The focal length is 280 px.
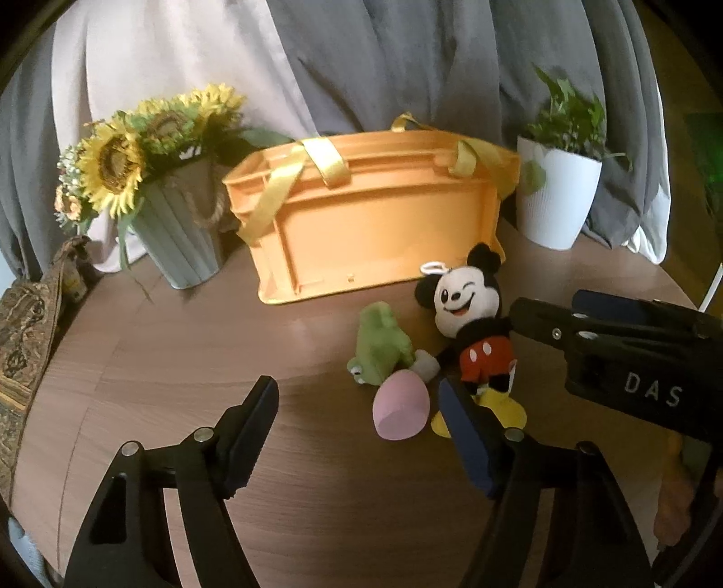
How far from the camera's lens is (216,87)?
0.759 ft

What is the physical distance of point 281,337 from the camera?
0.841ft

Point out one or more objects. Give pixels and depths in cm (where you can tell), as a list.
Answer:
- orange plastic basket [371, 217]: 24.8 cm
- round wooden table [181, 362]: 24.0 cm
- Mickey Mouse plush [475, 326]: 19.4 cm
- patterned cloth [23, 344]
- green plant [561, 186]: 26.8 cm
- green frog plush [380, 348]: 19.1 cm

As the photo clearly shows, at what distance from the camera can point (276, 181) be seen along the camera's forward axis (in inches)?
7.59

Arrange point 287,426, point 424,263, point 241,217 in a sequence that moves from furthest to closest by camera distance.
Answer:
point 424,263
point 241,217
point 287,426

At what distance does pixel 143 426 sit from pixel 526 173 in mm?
509

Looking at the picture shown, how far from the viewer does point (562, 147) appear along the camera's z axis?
9.44 inches

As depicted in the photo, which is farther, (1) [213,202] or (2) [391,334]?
(1) [213,202]

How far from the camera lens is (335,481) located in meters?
0.156

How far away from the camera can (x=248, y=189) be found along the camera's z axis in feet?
0.659

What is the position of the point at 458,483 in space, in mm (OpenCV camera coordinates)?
(65, 114, 145)

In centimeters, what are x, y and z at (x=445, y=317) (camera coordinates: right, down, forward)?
(6.9, 0.8, 21.5)

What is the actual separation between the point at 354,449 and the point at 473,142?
0.856 feet

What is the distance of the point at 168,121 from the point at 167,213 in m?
0.110

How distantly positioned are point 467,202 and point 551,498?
27.0 cm

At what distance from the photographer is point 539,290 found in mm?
275

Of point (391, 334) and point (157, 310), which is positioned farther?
point (157, 310)

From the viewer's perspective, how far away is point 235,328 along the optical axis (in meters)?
0.271
